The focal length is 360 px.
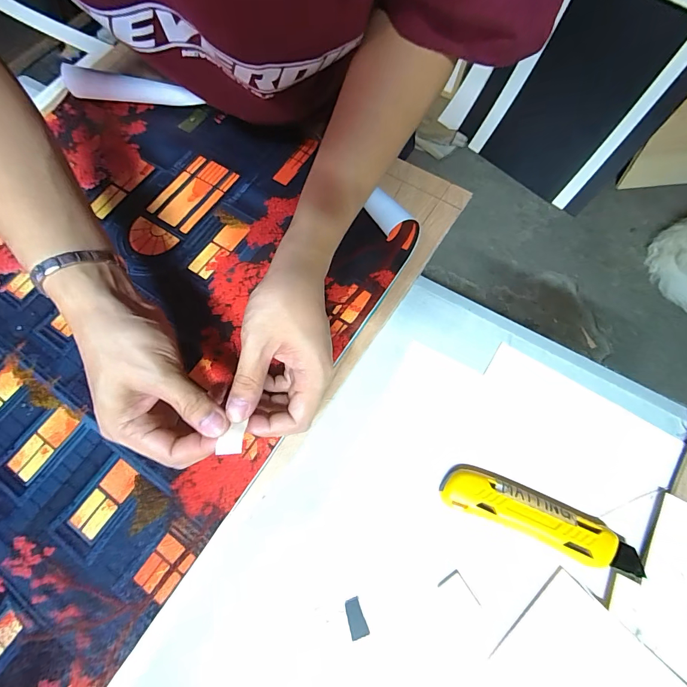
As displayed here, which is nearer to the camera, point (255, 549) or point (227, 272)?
point (255, 549)

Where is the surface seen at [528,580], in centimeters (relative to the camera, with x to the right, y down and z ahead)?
(14.4, 18.5, 27.9)

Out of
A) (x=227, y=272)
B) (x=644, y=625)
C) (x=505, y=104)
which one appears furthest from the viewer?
(x=505, y=104)

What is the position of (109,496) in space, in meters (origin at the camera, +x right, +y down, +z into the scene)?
(-0.199, 0.130, 0.305)

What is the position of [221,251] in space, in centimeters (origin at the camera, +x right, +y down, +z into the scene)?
(-13.1, -9.9, 38.3)

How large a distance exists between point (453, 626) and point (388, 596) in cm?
5.3

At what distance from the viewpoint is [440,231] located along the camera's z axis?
15.16 inches

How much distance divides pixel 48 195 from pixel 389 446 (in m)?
0.320

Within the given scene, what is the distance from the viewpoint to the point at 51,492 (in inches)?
12.08

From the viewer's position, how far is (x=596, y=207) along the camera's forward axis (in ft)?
4.180

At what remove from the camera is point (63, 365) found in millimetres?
344

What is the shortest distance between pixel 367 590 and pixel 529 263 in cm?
119.9

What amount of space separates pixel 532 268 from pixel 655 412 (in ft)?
3.279

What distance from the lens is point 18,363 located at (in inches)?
13.66

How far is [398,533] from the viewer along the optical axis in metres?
0.293

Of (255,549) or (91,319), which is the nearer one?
(91,319)

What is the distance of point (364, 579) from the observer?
284 mm

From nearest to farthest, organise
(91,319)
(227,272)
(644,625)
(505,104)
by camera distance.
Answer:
1. (91,319)
2. (644,625)
3. (227,272)
4. (505,104)

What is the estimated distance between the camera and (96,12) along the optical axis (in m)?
0.237

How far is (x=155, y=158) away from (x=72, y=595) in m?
0.448

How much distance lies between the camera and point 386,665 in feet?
0.867

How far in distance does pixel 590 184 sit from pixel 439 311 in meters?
1.235
